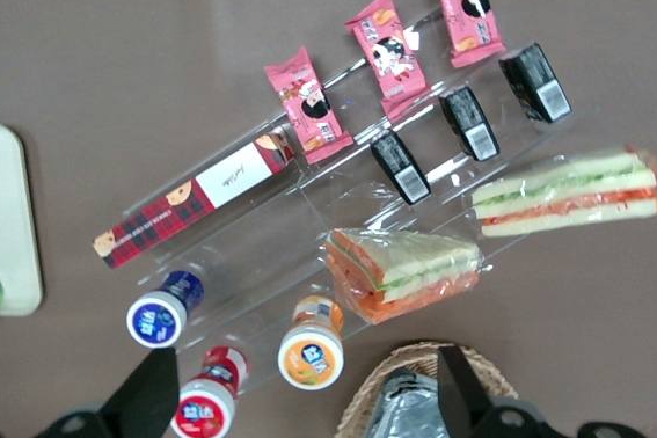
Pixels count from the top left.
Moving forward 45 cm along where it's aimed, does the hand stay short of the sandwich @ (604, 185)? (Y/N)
N
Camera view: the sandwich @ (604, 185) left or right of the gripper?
right
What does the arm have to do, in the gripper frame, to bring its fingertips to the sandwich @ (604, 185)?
right 20.6 cm, up 3.9 cm, forward 18.4 cm
